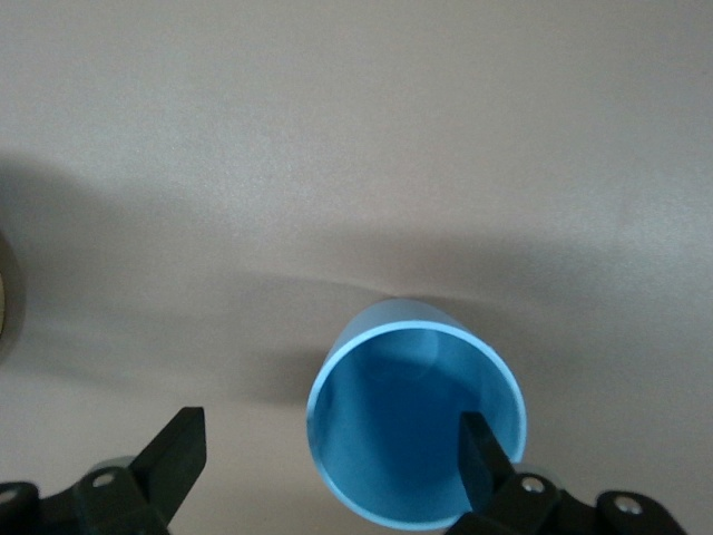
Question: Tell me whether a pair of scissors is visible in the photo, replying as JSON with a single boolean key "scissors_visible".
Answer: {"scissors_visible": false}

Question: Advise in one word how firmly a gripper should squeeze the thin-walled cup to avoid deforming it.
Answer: Gently

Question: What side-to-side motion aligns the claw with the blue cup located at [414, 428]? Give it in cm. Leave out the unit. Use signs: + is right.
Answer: +3.8

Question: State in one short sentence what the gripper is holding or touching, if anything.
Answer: The gripper isn't holding anything, though its right finger overlaps the rim of a blue cup and may be touching it.

